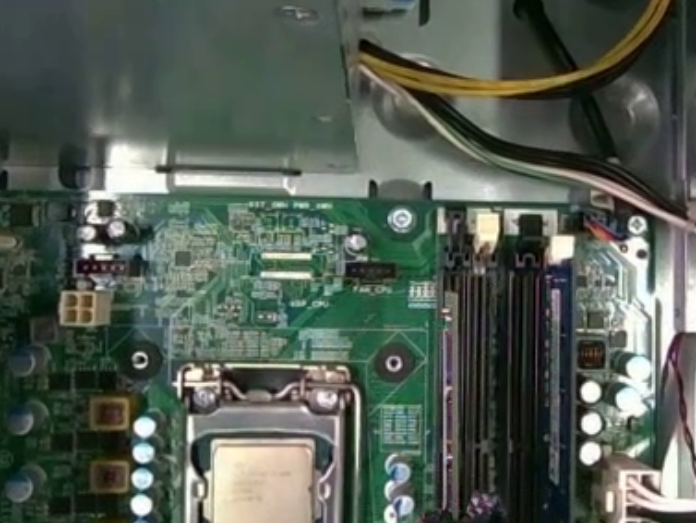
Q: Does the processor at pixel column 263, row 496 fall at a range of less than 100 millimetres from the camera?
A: Nope.
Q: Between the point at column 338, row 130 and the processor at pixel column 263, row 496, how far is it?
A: 111 millimetres.
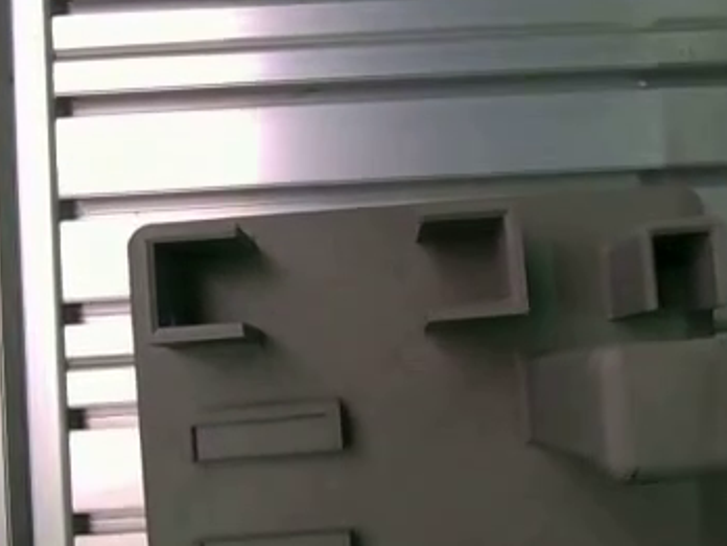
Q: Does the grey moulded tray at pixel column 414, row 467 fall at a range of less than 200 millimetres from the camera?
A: Nope.
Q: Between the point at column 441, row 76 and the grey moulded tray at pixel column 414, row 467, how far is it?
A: 150 millimetres.
